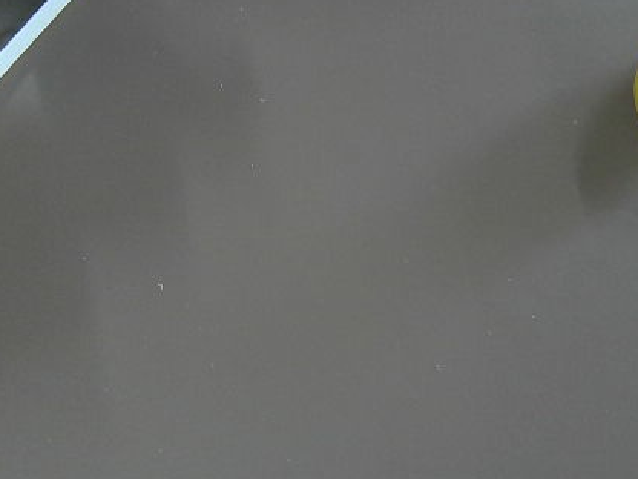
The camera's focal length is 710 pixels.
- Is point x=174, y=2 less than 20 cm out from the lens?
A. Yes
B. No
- B.
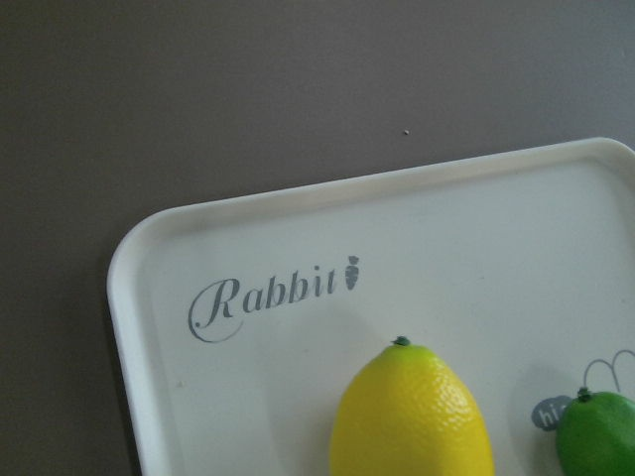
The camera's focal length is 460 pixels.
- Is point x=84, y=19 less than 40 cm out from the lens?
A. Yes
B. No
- A.
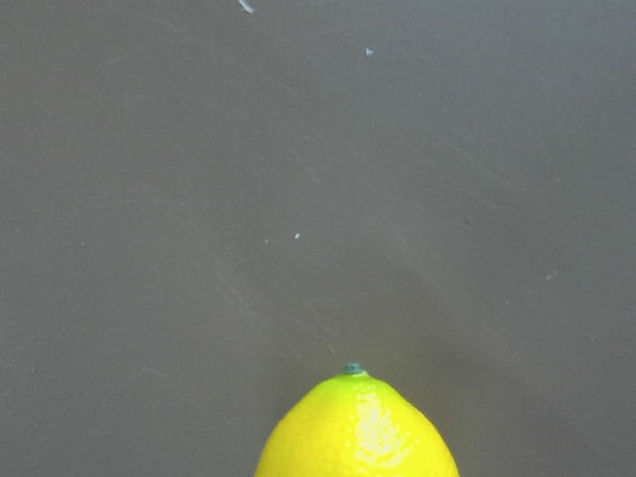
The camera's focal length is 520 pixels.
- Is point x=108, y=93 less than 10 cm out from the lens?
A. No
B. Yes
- A.
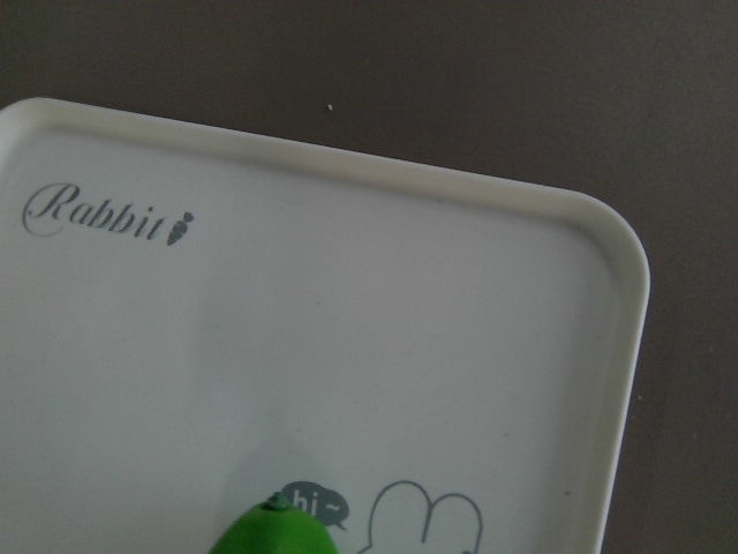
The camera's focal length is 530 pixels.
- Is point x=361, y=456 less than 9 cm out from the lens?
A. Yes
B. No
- B.
